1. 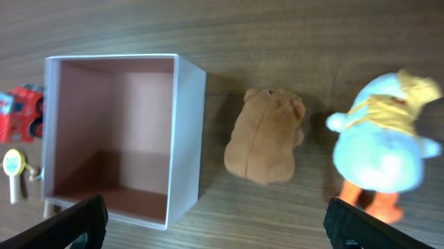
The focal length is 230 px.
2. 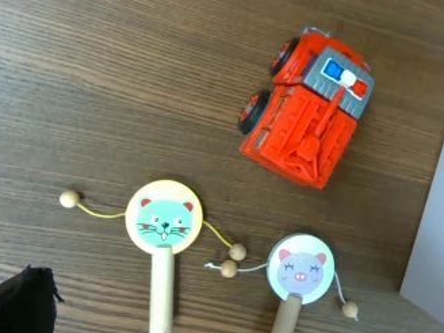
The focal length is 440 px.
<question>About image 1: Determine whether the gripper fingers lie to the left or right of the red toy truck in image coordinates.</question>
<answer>right</answer>
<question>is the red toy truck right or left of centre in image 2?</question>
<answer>right</answer>
